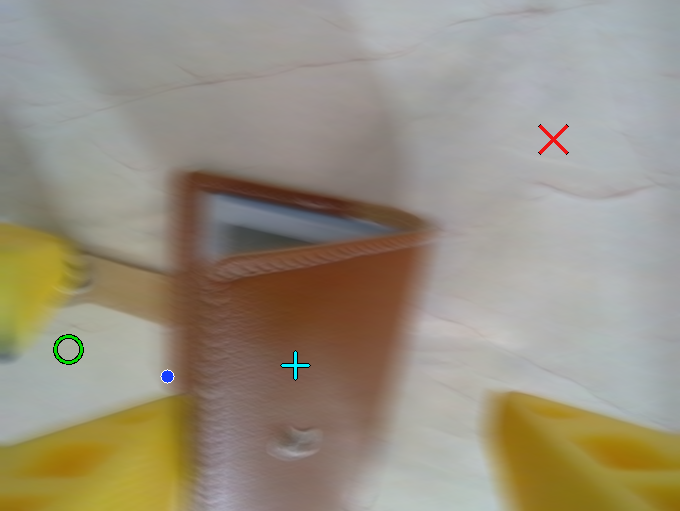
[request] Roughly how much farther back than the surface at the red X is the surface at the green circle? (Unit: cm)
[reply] around 6.4 cm
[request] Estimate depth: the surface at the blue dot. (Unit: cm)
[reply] around 17.3 cm
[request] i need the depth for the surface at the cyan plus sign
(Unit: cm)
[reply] around 9.4 cm
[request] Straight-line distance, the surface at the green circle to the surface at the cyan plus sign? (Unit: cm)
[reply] around 13.8 cm
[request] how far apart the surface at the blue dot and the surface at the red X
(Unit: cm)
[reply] around 16.5 cm
